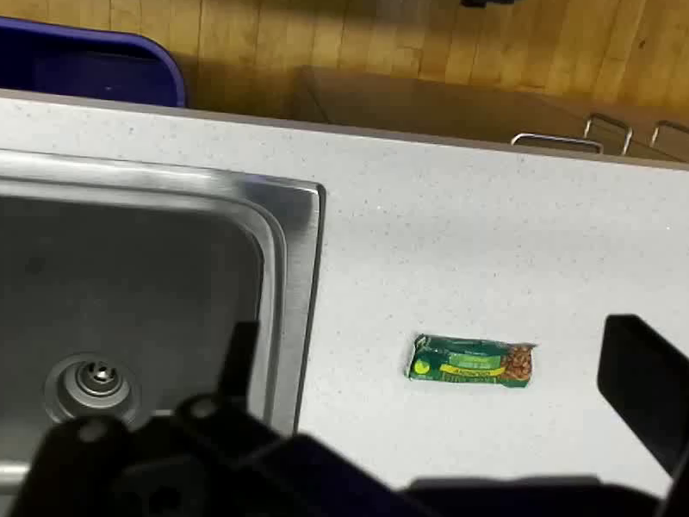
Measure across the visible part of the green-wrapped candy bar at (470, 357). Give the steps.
True size ≈ 4.2 cm
Edges: (469, 382), (472, 340)
Apparent size = √((472 − 469)² + (382 − 340)²) = 42 px
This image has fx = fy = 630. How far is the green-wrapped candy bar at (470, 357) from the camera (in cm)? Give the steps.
Distance from the camera = focal length × true size ÷ apparent size = 630 × 4.2 ÷ 42 = 63.0 cm
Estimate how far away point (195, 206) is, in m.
0.53
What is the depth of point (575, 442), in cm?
68.7
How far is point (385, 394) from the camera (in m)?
0.63
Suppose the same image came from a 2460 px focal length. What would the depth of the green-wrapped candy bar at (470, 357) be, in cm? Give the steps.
Distance from the camera = focal length × true size ÷ apparent size = 2460 × 4.2 ÷ 42 = 246.0 cm
